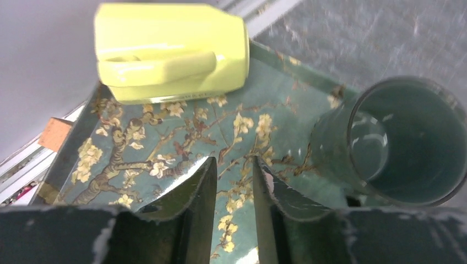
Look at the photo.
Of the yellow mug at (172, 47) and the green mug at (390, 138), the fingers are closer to the yellow mug.
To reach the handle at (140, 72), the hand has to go left.
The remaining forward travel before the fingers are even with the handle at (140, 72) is 56 millimeters.
